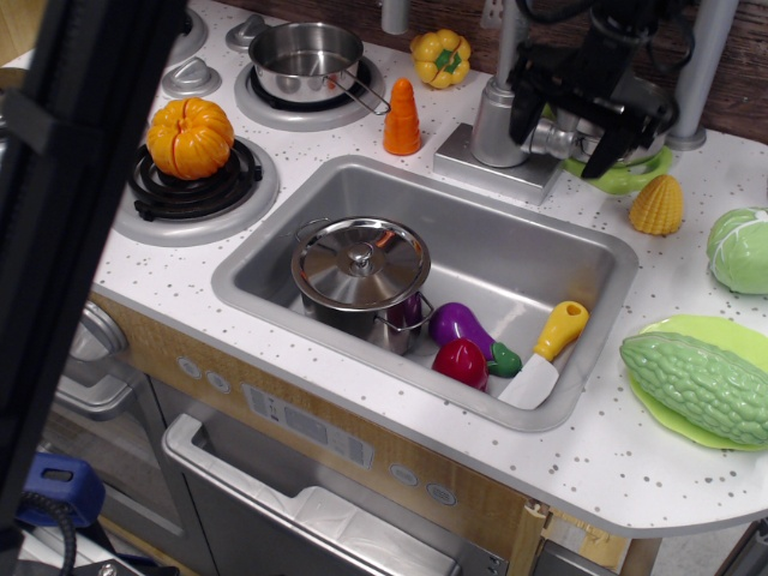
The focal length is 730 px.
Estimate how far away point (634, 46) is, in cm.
41.0
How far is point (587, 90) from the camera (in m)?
0.448
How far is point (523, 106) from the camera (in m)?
0.479
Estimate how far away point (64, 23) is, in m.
0.157
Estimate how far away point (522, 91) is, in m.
0.471
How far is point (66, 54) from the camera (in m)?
0.156
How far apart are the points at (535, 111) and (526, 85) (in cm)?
3.2
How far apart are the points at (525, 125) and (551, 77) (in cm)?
3.5
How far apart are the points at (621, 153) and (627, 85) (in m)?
0.041
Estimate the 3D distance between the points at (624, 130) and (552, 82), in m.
0.057
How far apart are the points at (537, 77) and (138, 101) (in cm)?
35.1
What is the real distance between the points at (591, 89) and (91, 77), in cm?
35.7
